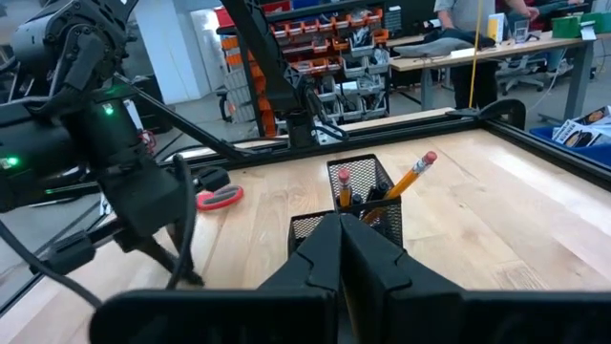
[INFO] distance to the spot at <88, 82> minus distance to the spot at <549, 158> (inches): -8
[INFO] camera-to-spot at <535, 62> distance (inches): 135
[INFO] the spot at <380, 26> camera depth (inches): 76
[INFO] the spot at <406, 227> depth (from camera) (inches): 14
